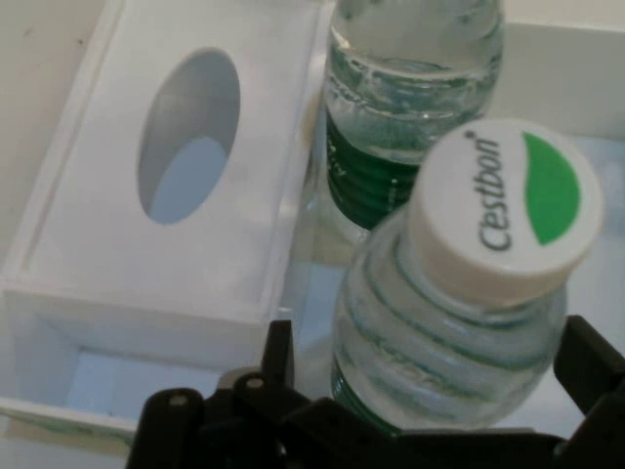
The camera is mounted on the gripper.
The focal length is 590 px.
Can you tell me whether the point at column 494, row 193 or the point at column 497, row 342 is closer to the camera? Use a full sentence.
Of the point at column 494, row 193 and the point at column 497, row 342, nearest the camera position is the point at column 494, row 193.
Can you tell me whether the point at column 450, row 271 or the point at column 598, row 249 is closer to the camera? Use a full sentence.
Of the point at column 450, row 271 and the point at column 598, row 249, nearest the camera position is the point at column 450, row 271.
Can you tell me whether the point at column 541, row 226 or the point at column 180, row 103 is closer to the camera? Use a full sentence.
Of the point at column 541, row 226 and the point at column 180, row 103, nearest the camera position is the point at column 541, row 226.
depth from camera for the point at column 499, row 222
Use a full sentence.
The point at column 499, row 222 is at a depth of 0.101 metres.
